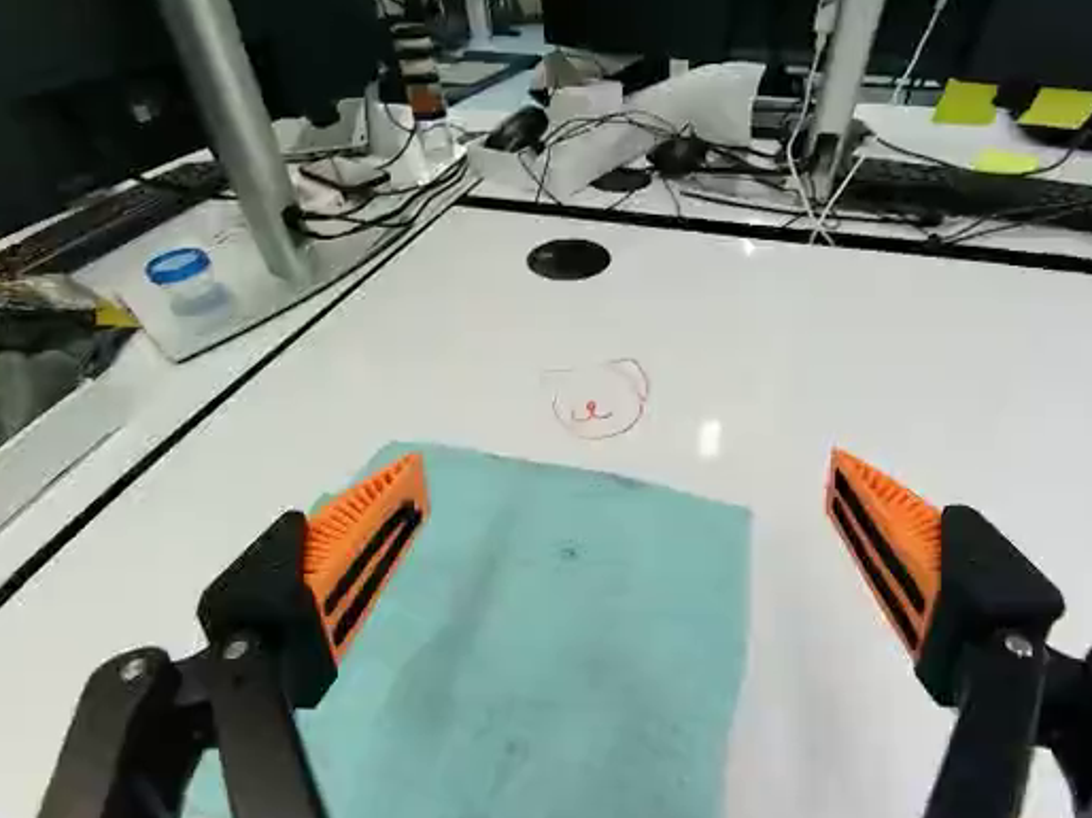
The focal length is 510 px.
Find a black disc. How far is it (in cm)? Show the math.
Position in the image: (561, 260)
Endpoints: (527, 260), (610, 260)
Span in the image = 610 - 527 = 83 px
Physical span ≈ 8.7 cm
Distance = focal length * physical span / span in the image = 510 * 8.7 / 83 = 53.5 cm
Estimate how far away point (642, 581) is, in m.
0.261
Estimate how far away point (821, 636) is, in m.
0.250
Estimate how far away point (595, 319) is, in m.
0.451
